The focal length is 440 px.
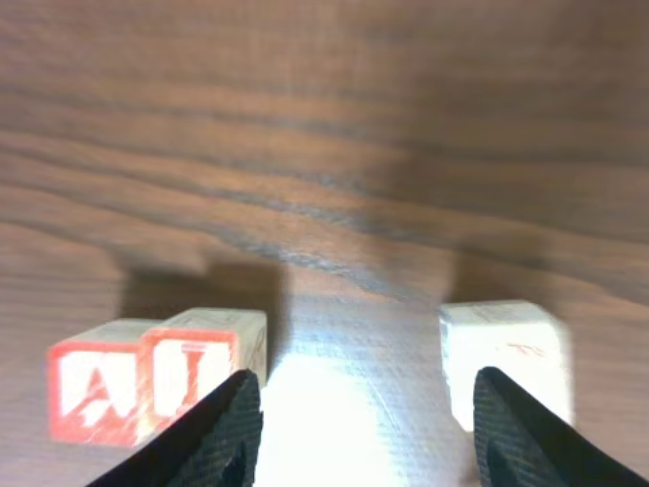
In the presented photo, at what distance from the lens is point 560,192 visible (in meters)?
0.142

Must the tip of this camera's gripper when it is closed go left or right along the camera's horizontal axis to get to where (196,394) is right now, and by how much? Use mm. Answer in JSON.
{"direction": "left", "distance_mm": 46}

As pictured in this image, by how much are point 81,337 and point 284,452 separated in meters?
0.081

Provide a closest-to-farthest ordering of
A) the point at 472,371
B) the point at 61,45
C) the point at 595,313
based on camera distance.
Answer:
the point at 472,371 → the point at 595,313 → the point at 61,45

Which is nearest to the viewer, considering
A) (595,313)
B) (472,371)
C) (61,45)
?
(472,371)

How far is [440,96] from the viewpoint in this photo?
147 mm

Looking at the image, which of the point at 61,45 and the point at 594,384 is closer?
the point at 594,384

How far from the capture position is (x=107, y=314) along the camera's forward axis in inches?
6.83

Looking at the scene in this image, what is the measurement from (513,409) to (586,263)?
0.094 m

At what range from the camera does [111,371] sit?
140mm

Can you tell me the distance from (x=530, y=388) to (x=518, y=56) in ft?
0.350

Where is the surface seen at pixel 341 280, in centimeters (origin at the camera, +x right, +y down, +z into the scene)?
(0.6, 1.3, 15.7)

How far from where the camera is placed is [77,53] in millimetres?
168

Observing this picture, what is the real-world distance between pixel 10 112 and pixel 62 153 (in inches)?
1.01

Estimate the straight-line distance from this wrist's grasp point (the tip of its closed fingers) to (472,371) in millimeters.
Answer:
45

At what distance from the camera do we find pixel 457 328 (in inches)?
5.00

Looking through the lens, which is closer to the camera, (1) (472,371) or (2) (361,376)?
(1) (472,371)

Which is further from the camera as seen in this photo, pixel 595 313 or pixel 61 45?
pixel 61 45

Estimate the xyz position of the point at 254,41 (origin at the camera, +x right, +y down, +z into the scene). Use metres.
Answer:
(-0.024, -0.071, 0.156)

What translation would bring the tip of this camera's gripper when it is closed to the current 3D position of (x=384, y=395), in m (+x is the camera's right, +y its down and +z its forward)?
(0.014, 0.021, 0.063)

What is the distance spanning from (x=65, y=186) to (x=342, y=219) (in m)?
0.106

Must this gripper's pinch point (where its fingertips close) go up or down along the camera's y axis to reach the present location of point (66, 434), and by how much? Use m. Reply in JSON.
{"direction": "down", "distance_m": 0.026}

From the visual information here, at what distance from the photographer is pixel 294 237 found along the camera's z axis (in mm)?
159

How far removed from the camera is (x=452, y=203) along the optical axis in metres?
0.149

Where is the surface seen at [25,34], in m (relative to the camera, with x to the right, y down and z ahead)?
(-0.110, -0.077, 0.171)

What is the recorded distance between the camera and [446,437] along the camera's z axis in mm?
155

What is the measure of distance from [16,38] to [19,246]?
0.078 m
